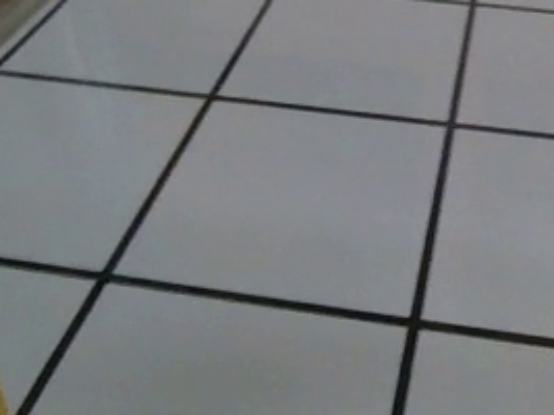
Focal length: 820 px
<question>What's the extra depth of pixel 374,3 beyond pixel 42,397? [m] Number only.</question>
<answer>0.150</answer>
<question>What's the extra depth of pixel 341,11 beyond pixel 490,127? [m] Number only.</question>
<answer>0.074</answer>
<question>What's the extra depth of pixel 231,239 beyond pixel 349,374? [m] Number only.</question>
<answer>0.044</answer>
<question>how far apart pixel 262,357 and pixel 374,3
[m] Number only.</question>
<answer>0.212</answer>
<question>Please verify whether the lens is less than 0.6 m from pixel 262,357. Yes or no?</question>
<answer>Yes</answer>
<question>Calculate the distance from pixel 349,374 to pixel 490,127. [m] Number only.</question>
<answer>0.127</answer>
